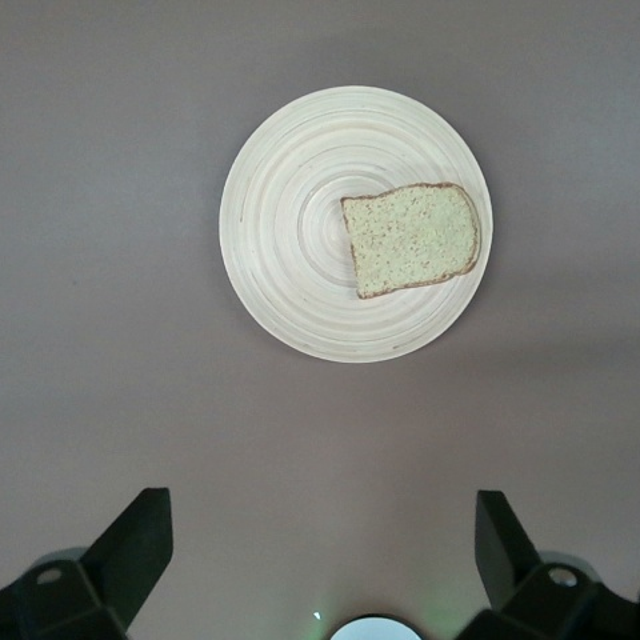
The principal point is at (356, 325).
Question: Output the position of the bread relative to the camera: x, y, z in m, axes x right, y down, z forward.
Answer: (0.062, -0.094, 0.573)

